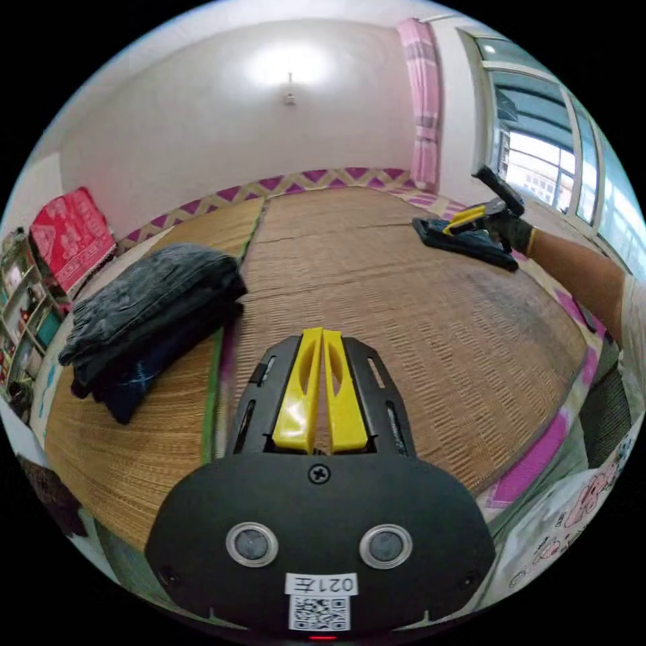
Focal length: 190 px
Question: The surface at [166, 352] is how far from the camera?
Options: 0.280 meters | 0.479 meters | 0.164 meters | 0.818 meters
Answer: 0.280 meters

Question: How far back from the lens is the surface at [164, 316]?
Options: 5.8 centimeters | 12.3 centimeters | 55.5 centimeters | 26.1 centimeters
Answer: 26.1 centimeters

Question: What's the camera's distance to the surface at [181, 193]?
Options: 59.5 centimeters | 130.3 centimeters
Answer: 130.3 centimeters

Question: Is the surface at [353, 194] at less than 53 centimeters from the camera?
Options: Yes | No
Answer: No

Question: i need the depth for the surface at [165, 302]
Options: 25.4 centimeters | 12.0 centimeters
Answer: 25.4 centimeters

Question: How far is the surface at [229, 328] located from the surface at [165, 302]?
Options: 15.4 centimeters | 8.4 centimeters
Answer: 15.4 centimeters

